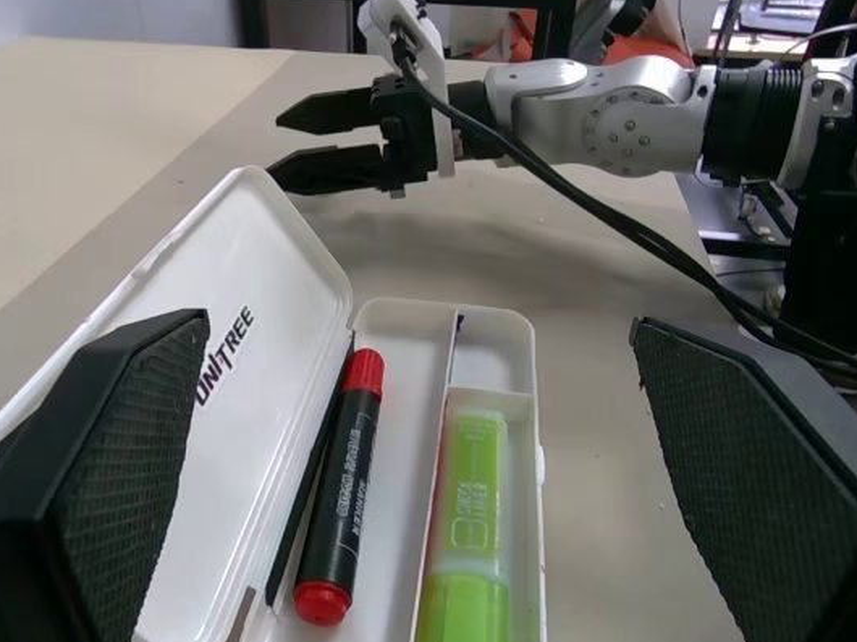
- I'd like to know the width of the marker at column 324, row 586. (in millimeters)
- 16 mm
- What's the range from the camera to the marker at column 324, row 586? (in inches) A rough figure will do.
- 7 in
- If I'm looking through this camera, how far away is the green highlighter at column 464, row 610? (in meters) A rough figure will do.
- 0.19 m
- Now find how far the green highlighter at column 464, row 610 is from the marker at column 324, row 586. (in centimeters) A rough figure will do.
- 4 cm
